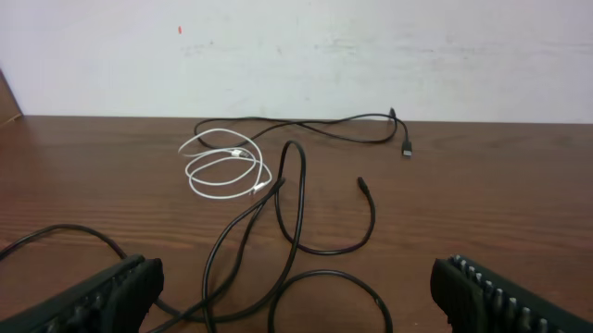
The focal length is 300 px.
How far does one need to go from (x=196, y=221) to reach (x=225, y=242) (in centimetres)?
5.1

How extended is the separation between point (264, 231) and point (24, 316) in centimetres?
28.6

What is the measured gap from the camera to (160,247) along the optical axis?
318 mm

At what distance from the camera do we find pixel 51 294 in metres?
0.268

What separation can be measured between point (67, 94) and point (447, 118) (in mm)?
772

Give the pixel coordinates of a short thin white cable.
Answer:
(223, 171)

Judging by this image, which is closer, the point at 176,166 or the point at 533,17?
the point at 176,166

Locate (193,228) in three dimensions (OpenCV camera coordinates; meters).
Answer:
(-0.121, 0.071, 0.343)

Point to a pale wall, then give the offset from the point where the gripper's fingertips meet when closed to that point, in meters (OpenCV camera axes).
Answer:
(371, 55), offset (0.135, -0.239, 0.460)

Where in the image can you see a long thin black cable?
(315,122)

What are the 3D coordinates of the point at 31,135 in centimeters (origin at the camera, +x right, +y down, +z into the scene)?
(-48.2, -5.7, 53.6)

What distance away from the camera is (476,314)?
3.15 inches

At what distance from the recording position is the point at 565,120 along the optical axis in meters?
0.624

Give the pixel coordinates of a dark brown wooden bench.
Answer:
(482, 203)

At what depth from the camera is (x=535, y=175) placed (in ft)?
1.496

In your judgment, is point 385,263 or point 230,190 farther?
point 230,190

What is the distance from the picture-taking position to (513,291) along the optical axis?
0.069m

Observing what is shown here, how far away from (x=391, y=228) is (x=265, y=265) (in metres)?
0.152

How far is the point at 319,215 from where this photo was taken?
36.9cm

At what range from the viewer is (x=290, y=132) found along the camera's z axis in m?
0.563

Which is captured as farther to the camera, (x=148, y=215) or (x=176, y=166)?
(x=176, y=166)
